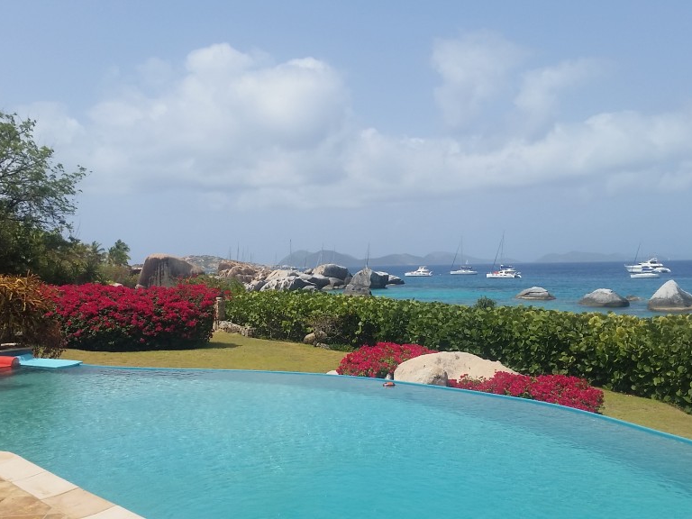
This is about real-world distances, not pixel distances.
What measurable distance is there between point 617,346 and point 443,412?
4.30 m

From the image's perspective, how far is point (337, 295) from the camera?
19.4 meters

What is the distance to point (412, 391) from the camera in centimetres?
1153

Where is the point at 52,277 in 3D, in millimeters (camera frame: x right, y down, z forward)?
(-12974, 820, 25087)

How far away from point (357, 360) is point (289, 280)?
4550cm

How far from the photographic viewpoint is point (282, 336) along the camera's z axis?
789 inches

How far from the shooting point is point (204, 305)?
17.3 metres

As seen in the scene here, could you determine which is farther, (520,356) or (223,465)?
(520,356)

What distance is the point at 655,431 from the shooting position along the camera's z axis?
9.04 metres

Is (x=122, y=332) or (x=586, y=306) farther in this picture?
(x=586, y=306)

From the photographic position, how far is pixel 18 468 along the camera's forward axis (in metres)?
6.03

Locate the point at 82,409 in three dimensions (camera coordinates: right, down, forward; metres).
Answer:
(-4.55, 2.59, 9.81)

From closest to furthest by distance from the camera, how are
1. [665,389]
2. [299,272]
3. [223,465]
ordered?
[223,465] < [665,389] < [299,272]

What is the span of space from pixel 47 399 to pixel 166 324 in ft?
19.6

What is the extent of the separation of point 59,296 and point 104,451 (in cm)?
1015

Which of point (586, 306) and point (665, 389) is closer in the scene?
point (665, 389)

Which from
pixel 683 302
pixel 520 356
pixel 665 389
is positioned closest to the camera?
pixel 665 389

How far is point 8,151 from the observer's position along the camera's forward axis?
24.4m

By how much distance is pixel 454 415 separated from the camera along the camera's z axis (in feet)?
32.8

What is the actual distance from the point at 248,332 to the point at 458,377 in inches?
397

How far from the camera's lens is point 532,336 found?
43.2 feet

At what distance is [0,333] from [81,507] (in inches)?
434

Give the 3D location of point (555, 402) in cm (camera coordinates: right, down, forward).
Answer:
(382, 261, 1063)
